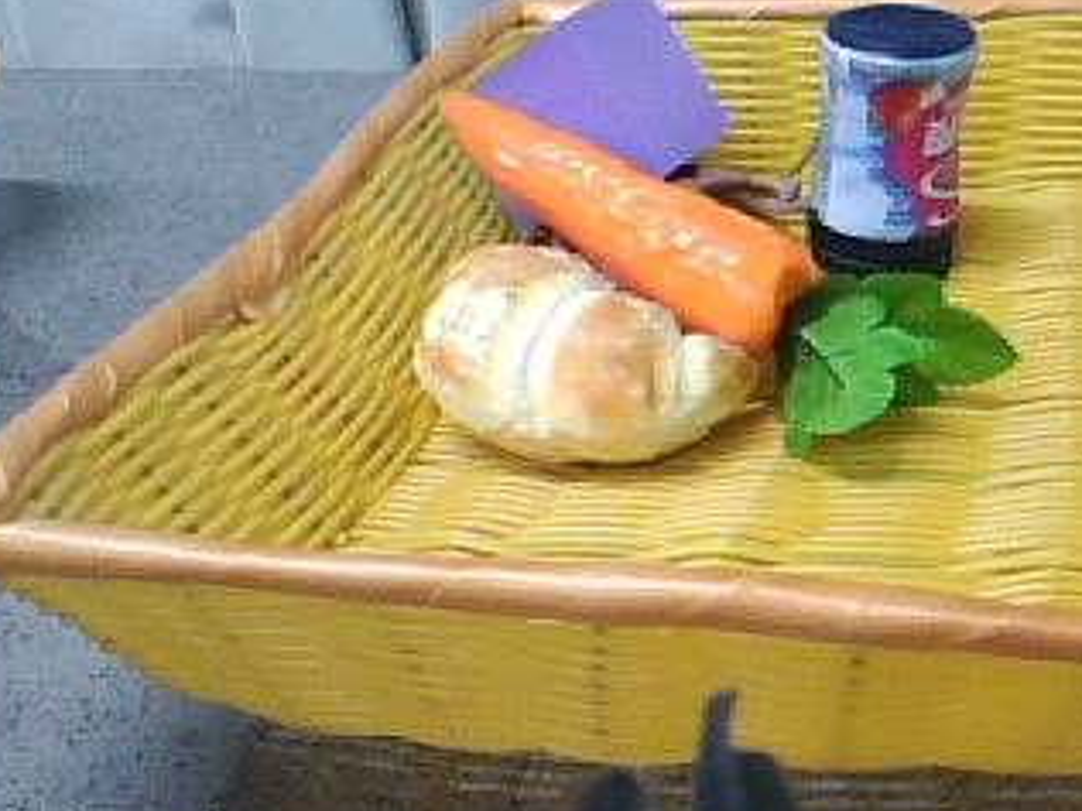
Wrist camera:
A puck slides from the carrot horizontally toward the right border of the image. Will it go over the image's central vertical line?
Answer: no
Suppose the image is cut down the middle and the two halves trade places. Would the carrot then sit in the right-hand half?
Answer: no
